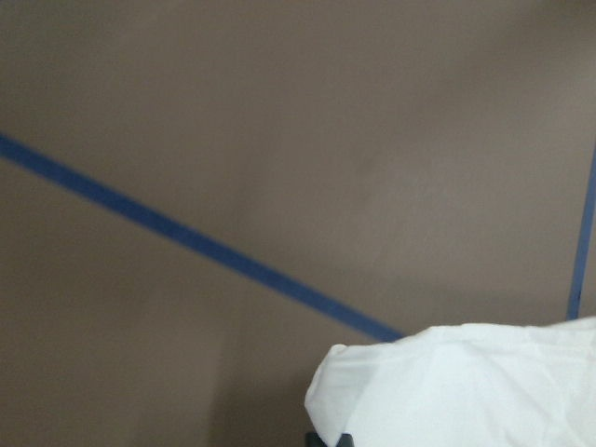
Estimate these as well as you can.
Q1. Depth to pixel x=248, y=250, please.
A1. The distance between the lens and pixel x=248, y=250 is 22.9 cm.

Q2. Depth to pixel x=144, y=327, please.
A2. The distance between the lens and pixel x=144, y=327 is 20.7 cm.

Q3. Depth to pixel x=46, y=347, please.
A3. The distance between the lens and pixel x=46, y=347 is 19.3 cm.

Q4. Depth to pixel x=229, y=47, please.
A4. The distance between the lens and pixel x=229, y=47 is 25.0 cm.

Q5. Depth to pixel x=345, y=336, please.
A5. The distance between the lens and pixel x=345, y=336 is 23.5 cm.

Q6. Depth to pixel x=40, y=102, please.
A6. The distance between the lens and pixel x=40, y=102 is 21.3 cm.

